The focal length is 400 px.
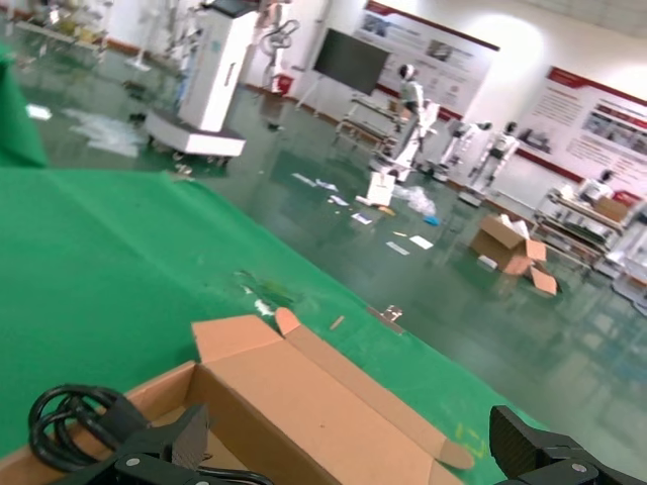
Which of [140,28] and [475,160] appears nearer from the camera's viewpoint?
[140,28]

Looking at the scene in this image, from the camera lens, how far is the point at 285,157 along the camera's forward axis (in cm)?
390.7

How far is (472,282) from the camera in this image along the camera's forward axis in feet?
10.367

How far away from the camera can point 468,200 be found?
18.018 feet

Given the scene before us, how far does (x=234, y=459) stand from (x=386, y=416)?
0.200 m

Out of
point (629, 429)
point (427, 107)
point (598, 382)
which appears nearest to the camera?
point (629, 429)

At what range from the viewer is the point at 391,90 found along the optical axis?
593.9 cm

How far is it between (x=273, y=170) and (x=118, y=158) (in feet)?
4.368

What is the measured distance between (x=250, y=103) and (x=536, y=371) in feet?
15.048

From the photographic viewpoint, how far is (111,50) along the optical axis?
471.7 cm

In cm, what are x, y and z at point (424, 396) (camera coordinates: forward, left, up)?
(54.7, -13.6, -21.0)

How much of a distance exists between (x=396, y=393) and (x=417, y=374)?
0.232 ft

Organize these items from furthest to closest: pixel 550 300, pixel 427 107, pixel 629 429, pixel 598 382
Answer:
pixel 427 107 > pixel 550 300 > pixel 598 382 > pixel 629 429

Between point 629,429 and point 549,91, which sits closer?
point 629,429

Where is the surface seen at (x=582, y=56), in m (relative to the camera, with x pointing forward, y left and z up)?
(5.100, -3.349, 2.471)

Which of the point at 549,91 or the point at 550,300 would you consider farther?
the point at 549,91

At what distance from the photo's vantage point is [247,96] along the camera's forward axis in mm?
5570

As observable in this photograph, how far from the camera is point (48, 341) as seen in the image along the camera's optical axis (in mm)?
374

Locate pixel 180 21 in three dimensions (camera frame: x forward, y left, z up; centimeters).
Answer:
(468.2, 173.5, 267.4)

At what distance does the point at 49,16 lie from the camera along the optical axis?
4085 mm

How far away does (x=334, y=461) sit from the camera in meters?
0.339

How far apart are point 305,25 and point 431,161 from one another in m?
2.752

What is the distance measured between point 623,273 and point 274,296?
223.53 inches
